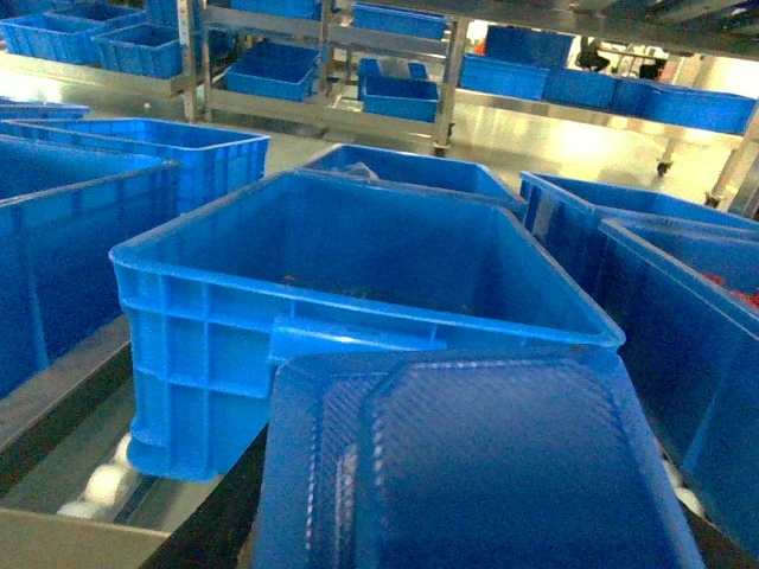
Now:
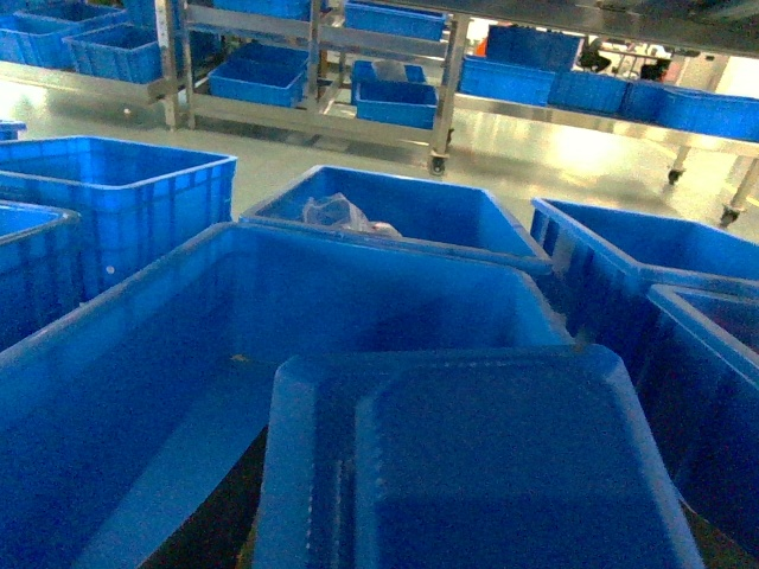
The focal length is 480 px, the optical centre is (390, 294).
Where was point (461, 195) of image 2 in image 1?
[460, 168]
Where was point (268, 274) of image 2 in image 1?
[313, 210]
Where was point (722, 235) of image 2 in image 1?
[681, 202]
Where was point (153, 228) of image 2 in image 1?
[213, 184]
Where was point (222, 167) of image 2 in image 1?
[259, 143]
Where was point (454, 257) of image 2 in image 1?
[453, 197]
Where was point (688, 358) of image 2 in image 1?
[622, 263]
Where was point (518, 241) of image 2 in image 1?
[503, 192]
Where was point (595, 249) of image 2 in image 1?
[565, 201]
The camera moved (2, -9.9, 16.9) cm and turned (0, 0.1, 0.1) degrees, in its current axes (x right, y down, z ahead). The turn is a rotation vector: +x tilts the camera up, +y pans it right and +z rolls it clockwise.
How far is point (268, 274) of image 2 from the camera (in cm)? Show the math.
In image 1: (313, 210)
Lens distortion: small
With the camera's turn undone = (313, 210) rotated by (0, -0.1, -0.1) degrees = (312, 210)
Shift in y = 210 - 274 = -64 px
Pixels from centre = 210 - 294 = -84 px
Depth = (focal length · move down - pixels from centre · move ahead) / shift = (480 · (-9.9) - (-84) · 16.9) / (-64) = (-4752 - (-1419.6)) / (-64) = -3332.4 / (-64) = 52.1 cm
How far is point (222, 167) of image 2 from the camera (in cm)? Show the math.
In image 1: (259, 143)
Lens distortion: small
With the camera's turn undone = (259, 143) rotated by (0, -0.1, -0.1) degrees = (258, 143)
Shift in x = 258 - 222 = 36 px
Pixels from centre = 258 - 390 = -132 px
Depth = (focal length · move right - pixels from centre · move ahead) / shift = (480 · 2 - (-132) · 16.9) / 36 = (960 - (-2230.8)) / 36 = 3190.8 / 36 = 88.6 cm
